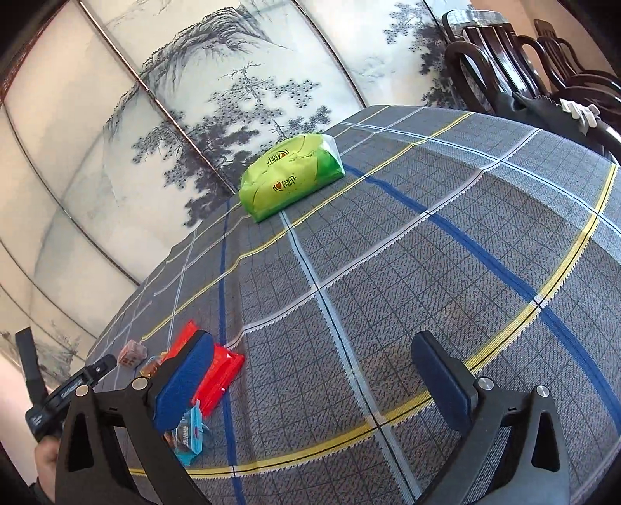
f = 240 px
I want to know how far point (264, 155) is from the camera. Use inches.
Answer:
12.2
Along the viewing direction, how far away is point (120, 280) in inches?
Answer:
26.5
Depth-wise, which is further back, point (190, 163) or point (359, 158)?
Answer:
point (190, 163)
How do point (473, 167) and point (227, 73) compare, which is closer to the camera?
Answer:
point (473, 167)
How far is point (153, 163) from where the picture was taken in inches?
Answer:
20.4
